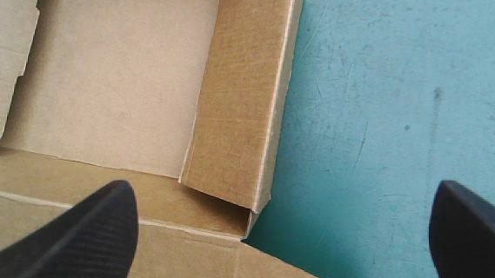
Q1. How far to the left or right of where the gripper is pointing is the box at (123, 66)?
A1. left: 5.4 inches

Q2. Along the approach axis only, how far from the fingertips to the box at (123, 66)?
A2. 10.2 inches

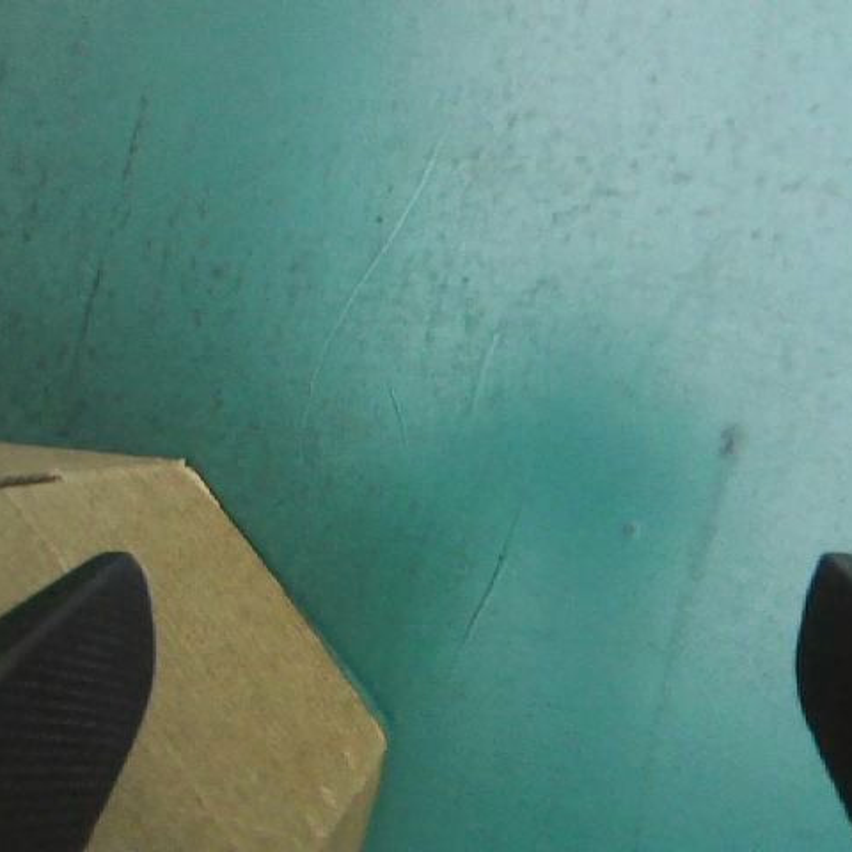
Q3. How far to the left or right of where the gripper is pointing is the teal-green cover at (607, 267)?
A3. right: 1.5 inches

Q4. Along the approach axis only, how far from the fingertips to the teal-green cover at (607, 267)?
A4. 5.6 inches

